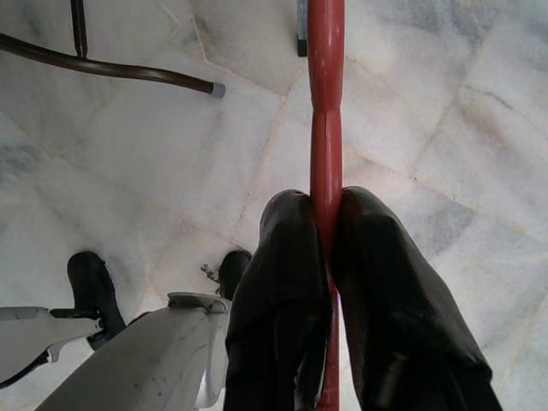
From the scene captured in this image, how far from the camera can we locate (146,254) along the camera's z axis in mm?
645

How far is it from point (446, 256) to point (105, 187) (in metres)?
0.65

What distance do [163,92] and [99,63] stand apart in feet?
0.50

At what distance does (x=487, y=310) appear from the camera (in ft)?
2.13

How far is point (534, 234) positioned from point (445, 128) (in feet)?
0.85

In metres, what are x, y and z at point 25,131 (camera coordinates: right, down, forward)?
(-0.480, -0.132, 0.654)

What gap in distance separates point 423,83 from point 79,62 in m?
0.58

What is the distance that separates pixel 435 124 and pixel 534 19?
0.884 feet

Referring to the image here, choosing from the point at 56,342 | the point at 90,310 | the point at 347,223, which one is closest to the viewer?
the point at 347,223

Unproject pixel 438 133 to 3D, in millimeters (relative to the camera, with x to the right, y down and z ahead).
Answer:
(302, -127, 649)

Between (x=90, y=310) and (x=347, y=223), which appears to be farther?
(x=90, y=310)

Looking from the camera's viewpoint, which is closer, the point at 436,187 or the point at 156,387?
the point at 156,387

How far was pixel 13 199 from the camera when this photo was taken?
654 millimetres

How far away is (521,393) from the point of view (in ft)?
2.13

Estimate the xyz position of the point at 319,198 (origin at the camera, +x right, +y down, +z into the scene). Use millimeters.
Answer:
(11, -1, 88)

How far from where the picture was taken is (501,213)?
2.130 feet

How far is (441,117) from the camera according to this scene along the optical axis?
649 mm

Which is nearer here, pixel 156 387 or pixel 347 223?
pixel 347 223

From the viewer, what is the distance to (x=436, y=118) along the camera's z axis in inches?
25.56

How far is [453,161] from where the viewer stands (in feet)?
2.13

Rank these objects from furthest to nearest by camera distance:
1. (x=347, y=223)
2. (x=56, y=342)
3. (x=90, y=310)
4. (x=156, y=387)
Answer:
(x=90, y=310), (x=56, y=342), (x=156, y=387), (x=347, y=223)

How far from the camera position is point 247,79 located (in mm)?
646

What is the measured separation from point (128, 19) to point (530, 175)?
81.1cm
